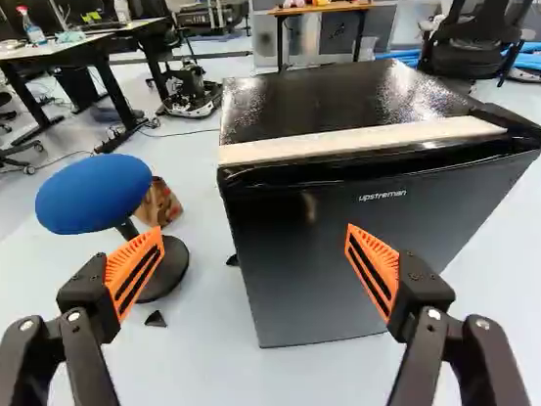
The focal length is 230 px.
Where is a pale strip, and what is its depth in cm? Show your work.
Position in the image: (322, 144)
Edges: (219, 156), (491, 123)
Apparent size = √((491 − 219)² + (156 − 123)²) = 274 px
Physical size ≈ 40.8 cm
Depth = focal length × physical size / apparent size = 230 × 40.8 / 274 = 34.2 cm
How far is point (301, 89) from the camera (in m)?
0.492
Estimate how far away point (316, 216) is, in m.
0.356
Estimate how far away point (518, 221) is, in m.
1.081
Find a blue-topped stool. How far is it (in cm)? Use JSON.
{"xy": [93, 195], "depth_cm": 60.7}
